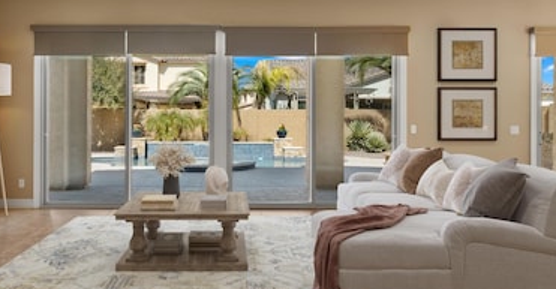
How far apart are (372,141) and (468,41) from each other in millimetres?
1768

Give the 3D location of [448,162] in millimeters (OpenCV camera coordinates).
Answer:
(1592, 165, 5200)

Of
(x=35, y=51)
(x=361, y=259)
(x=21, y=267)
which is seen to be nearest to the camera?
(x=361, y=259)

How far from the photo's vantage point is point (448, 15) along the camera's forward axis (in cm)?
710

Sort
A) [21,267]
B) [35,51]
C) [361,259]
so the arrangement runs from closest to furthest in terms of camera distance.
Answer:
[361,259], [21,267], [35,51]

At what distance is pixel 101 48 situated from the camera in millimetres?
6598

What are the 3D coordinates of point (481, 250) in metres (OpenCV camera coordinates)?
(1.18, 0.62, 3.27)

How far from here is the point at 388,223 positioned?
3624 mm

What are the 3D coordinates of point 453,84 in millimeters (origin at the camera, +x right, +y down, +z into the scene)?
(2254, -784, 7147)

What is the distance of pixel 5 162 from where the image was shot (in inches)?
259

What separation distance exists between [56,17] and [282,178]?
4.06 meters

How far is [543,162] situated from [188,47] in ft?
16.0

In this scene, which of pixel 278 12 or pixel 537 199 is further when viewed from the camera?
pixel 278 12

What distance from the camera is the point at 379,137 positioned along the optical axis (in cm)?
741

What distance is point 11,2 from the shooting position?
6508 millimetres

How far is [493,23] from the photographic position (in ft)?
23.4

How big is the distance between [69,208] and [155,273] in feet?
10.7

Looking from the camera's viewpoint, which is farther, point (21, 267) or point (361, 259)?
point (21, 267)

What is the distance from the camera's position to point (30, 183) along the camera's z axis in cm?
663

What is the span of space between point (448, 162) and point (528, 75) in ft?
9.23

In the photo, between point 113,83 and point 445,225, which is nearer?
point 445,225

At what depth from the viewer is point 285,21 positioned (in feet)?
22.6

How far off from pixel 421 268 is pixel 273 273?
47.2 inches
